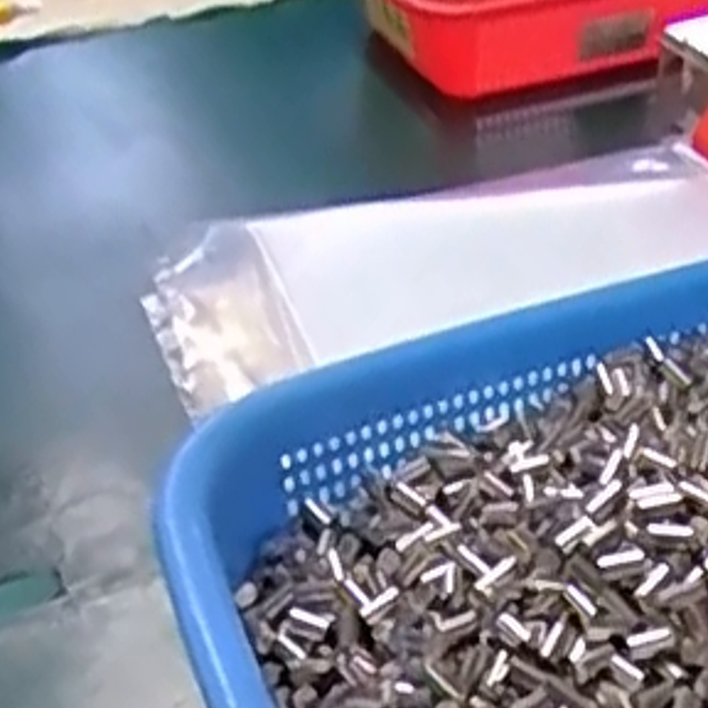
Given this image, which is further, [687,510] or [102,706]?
[102,706]

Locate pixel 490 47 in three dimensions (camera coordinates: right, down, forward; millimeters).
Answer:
(65, -145, 656)

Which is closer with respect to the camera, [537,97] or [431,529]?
[431,529]

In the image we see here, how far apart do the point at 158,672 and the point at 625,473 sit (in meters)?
0.14

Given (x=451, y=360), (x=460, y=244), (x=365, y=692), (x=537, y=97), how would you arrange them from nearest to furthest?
(x=365, y=692), (x=451, y=360), (x=460, y=244), (x=537, y=97)

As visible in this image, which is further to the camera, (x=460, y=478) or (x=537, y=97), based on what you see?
(x=537, y=97)

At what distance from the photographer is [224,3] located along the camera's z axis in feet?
2.58

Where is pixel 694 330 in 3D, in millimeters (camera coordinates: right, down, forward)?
(103, -7, 415)

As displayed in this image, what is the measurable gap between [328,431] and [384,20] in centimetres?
36.7

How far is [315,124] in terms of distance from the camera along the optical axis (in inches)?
32.27

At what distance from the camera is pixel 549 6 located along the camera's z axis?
2.133 feet

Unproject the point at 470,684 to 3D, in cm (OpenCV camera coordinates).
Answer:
(2.6, 7.5, 31.6)

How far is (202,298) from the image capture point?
51.7 centimetres

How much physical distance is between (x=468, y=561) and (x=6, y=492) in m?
0.18

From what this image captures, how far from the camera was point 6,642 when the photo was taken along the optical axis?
406mm

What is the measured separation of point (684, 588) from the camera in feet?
1.04

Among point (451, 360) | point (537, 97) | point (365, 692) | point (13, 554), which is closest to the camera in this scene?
point (365, 692)

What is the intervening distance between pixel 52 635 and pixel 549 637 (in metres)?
0.16

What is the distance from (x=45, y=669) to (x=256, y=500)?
8.1 cm

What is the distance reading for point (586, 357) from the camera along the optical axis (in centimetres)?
40.6

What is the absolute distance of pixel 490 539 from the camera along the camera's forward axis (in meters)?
0.35

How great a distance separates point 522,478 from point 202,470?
83mm

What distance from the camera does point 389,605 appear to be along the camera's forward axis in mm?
342
